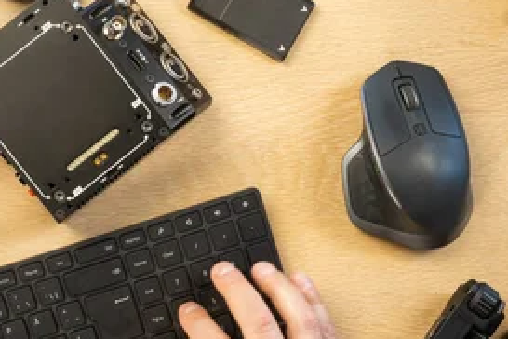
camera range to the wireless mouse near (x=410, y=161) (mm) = 719
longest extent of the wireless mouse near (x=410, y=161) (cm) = 12.1
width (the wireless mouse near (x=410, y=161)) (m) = 0.082
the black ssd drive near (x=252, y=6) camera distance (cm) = 75.2
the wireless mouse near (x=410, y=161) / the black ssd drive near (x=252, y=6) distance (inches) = 5.8
